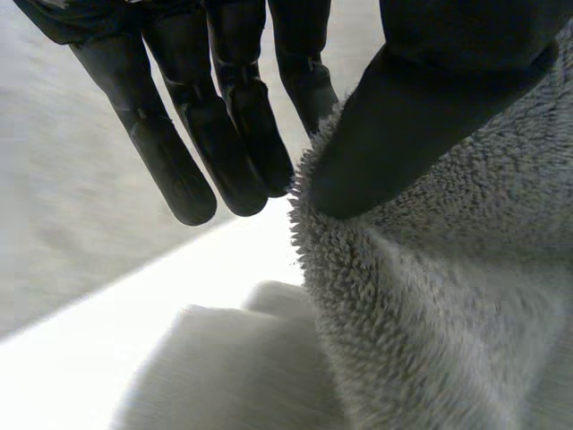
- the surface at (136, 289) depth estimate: 53 cm
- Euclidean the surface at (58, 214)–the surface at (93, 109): 18 cm
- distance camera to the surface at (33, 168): 50 cm
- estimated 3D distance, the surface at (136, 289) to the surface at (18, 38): 40 cm
